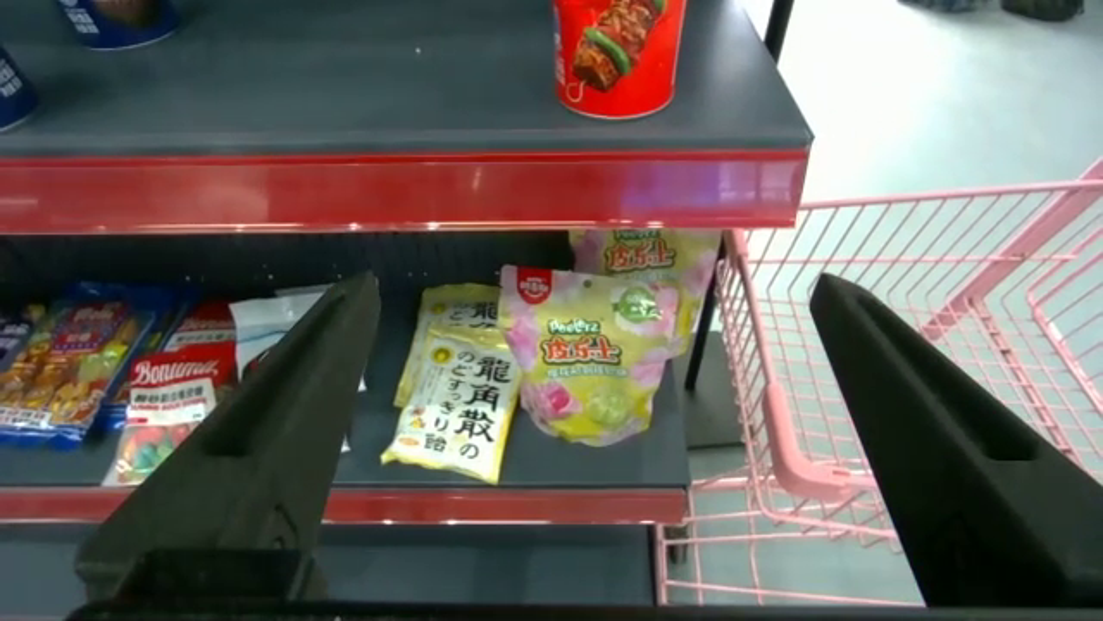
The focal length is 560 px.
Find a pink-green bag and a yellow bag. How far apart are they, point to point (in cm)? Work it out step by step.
Pink-green bag: at (585, 345), depth ≈ 56.0 cm
Yellow bag: at (466, 388), depth ≈ 66.7 cm
Difference in the image plane ≈ 14.7 cm
Depth difference = 66.7 - 56.0 = 10.7 cm
Distance = sqrt(difference in the image plane^2 + depth difference^2) = sqrt(14.7^2 + 10.7^2) = 18.2 cm
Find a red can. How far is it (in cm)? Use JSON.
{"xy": [619, 52], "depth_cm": 27.0}
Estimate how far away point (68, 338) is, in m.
0.70
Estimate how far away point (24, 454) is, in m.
0.63
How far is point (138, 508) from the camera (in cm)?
6.7
